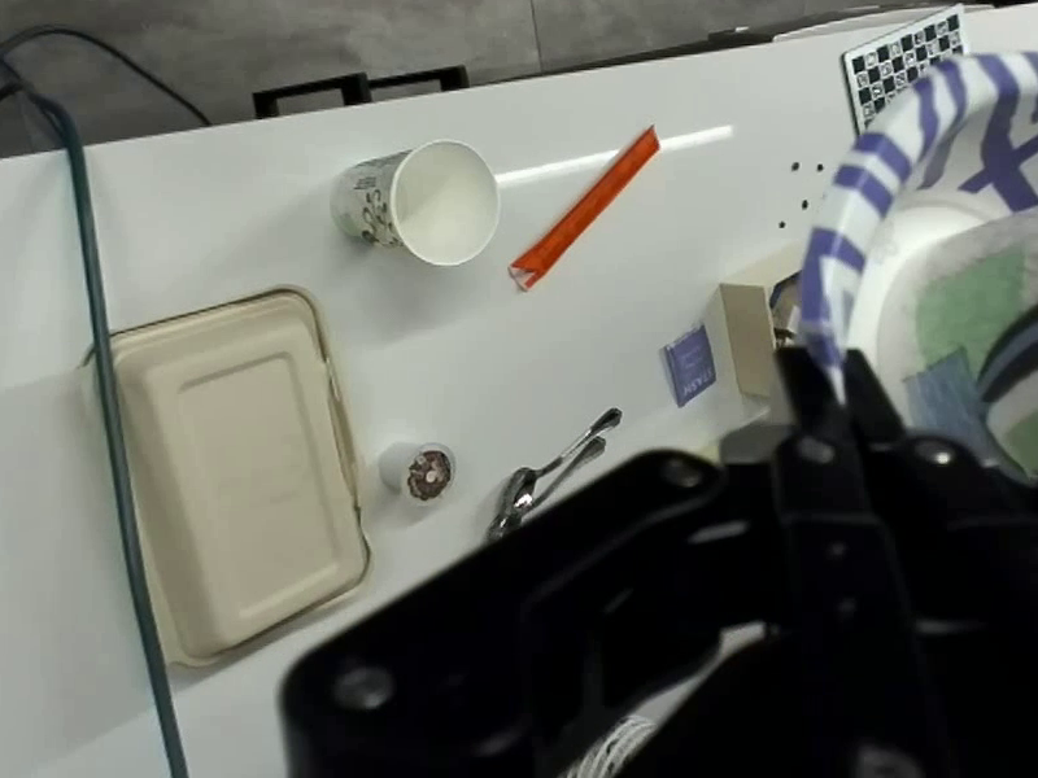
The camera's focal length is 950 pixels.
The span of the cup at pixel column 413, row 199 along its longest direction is 13.0 cm.
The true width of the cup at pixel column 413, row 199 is 7.3 cm.
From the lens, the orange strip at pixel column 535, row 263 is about 86.1 cm away.
